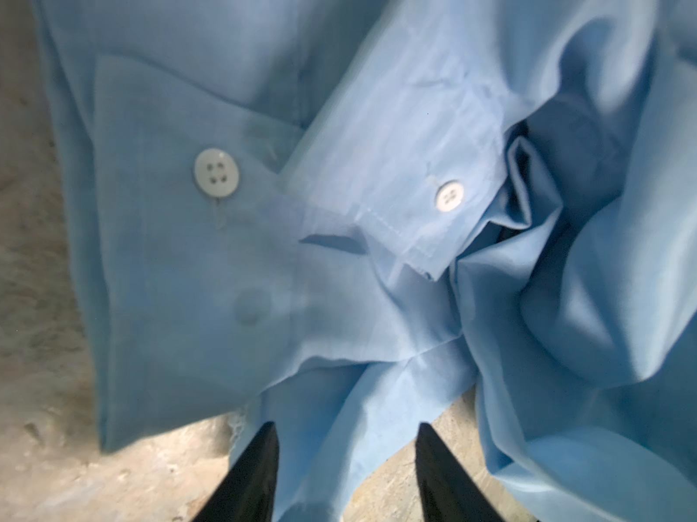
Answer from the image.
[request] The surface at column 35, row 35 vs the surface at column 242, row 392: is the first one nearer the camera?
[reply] Yes.
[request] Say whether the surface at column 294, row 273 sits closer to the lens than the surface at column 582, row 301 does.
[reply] Yes.
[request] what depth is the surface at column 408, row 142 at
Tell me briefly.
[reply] Its depth is about 96 mm.
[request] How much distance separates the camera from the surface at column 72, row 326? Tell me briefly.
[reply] The camera is 79 mm from the surface at column 72, row 326.
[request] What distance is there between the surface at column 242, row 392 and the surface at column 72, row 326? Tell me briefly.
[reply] Somewhere around 50 mm.
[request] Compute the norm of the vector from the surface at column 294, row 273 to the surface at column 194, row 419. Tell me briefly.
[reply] ~52 mm
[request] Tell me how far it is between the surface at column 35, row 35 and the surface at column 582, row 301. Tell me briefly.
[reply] 205 mm or so.
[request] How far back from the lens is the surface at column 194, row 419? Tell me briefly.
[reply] Somewhere near 88 mm.
